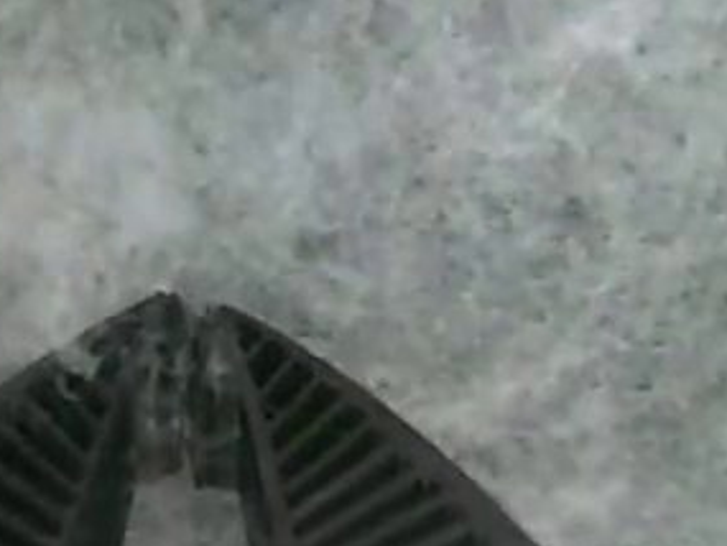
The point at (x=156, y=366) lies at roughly 11.2 centimetres from the camera.
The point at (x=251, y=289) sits 11.9 centimetres from the camera.
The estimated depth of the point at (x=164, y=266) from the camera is 11.8 centimetres.
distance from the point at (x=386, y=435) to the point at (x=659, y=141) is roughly 4.3 centimetres
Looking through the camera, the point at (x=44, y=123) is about 11.5 centimetres away.
